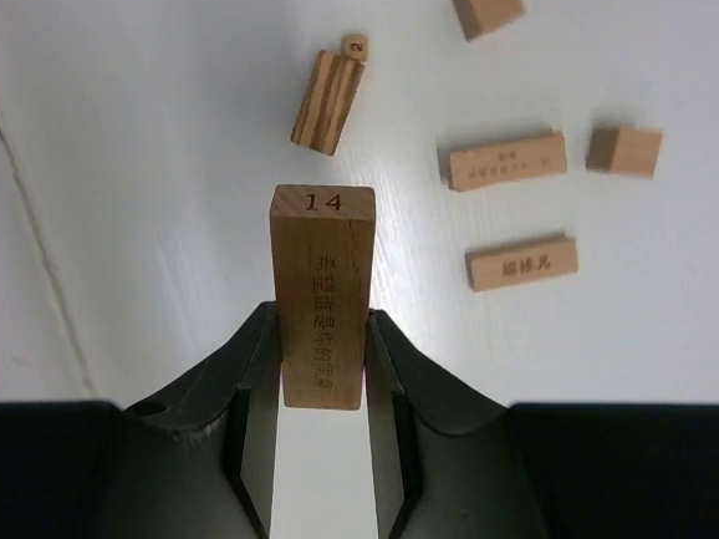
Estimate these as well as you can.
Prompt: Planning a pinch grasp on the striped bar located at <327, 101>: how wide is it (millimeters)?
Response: Something like 28 mm.

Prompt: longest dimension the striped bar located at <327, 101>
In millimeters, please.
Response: Somewhere around 58 mm.

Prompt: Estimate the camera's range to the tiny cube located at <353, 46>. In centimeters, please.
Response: Its depth is about 31.1 cm.

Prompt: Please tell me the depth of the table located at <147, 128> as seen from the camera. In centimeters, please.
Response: Around 33.0 cm.

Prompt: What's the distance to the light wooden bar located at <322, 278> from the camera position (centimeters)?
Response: Roughly 12.0 cm from the viewpoint.

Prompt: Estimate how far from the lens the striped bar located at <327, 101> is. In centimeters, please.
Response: About 30.1 cm from the camera.

